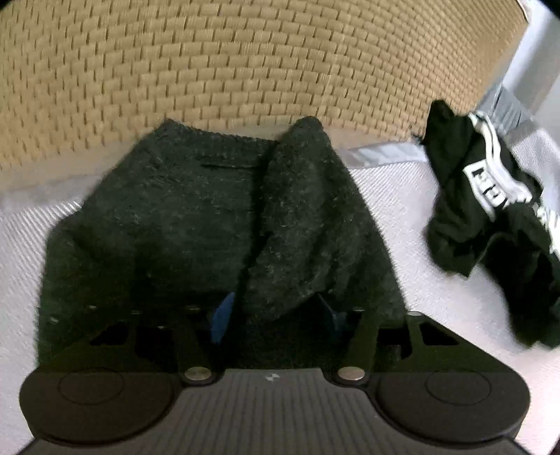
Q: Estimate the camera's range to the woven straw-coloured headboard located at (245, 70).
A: 19.8 centimetres
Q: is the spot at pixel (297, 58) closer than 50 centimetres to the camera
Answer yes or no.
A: yes
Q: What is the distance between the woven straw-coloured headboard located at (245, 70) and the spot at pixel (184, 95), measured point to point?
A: 5.8 centimetres
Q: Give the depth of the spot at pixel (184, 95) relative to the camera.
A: 19.3 centimetres
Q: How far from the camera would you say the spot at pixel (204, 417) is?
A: 4.5 centimetres
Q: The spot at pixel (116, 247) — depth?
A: 13.7 centimetres
